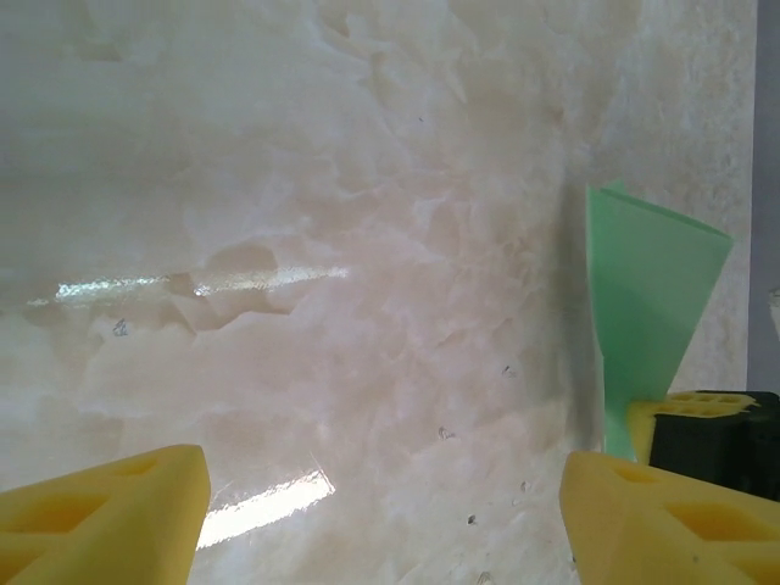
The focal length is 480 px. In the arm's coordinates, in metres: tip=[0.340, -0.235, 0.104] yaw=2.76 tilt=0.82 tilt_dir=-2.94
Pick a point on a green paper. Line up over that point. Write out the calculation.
Green paper: pixel (656, 261)
Going straight down, the gripper lands at: (210, 389)
Error right in the image ~ 0.233 m
Error up in the image ~ 0.048 m
Image right, in the arm's axes = (cos(yaw), sin(yaw)) = (cos(2.76), sin(2.76)) = (-0.928, 0.372)
Image up, in the arm's axes = (-sin(yaw), cos(yaw)) = (-0.372, -0.928)
Move = error right * image right + error up * image up = 0.233 * (-0.928, 0.372) + 0.048 * (-0.372, -0.928) = (-0.234, 0.042) m
Goal = tip + move = (0.340, -0.235) + (-0.234, 0.042) = (0.106, -0.193) m
Distance to move = sqrt((-0.234)**2 + 0.042**2) = 0.238 m
Lined up already (within 0.02 m)? 0.238 >= 0.02, so no
